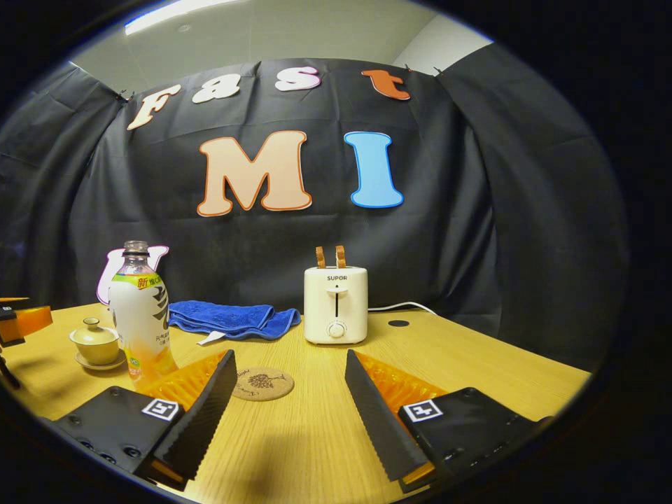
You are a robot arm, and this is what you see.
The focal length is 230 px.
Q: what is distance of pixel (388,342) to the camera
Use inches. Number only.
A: 17.1
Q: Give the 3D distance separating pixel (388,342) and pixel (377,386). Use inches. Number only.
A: 14.8
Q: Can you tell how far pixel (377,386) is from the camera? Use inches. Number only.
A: 3.8
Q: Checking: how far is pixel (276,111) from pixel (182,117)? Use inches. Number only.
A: 15.9
